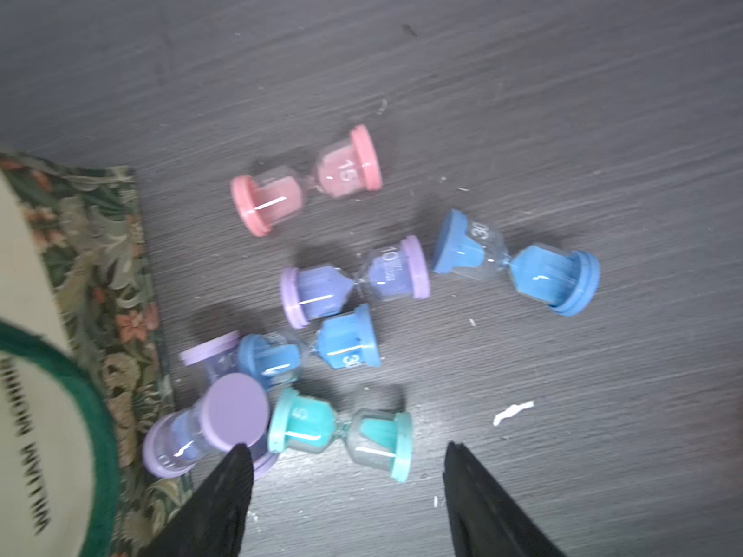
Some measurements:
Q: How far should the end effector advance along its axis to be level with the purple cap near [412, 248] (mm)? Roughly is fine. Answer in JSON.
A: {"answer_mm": 138}
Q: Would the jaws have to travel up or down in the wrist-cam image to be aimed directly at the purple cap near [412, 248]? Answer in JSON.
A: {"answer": "up"}
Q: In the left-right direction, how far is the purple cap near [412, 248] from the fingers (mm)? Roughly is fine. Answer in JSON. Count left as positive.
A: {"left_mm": -34}
